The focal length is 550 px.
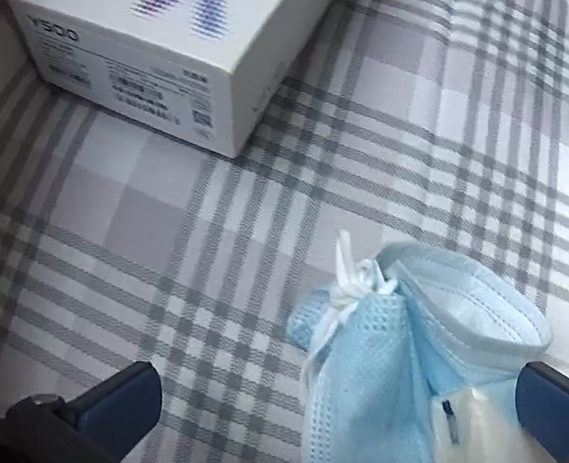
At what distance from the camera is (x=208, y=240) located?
0.193m

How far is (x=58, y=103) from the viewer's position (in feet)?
0.683

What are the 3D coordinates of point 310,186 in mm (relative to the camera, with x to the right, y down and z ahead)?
(10, -16, 203)

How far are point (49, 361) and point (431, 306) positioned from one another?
0.413 feet

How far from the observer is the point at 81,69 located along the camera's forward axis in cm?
18.4

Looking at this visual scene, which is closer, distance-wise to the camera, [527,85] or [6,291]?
[6,291]

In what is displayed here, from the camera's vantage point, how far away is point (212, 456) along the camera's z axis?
0.168 meters

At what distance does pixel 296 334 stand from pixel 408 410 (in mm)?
46

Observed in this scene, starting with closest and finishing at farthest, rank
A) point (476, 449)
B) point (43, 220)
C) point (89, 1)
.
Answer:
point (476, 449) < point (89, 1) < point (43, 220)

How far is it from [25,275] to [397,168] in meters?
0.144

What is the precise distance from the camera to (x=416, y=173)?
0.682ft

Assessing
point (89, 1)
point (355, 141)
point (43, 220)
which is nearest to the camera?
point (89, 1)

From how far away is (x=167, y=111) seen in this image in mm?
183

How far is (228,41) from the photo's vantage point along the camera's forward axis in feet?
0.508

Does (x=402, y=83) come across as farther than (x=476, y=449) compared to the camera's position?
Yes

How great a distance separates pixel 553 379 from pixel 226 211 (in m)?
0.125

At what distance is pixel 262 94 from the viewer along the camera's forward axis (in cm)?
19.1

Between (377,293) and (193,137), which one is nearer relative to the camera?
(377,293)

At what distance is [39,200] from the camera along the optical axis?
0.193 meters

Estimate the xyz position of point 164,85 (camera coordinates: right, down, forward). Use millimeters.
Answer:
(-39, -46, 170)

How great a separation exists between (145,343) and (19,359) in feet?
0.152

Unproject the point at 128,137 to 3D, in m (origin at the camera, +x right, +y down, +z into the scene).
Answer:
(-0.060, -0.036, 0.204)

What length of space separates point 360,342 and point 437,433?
0.033m
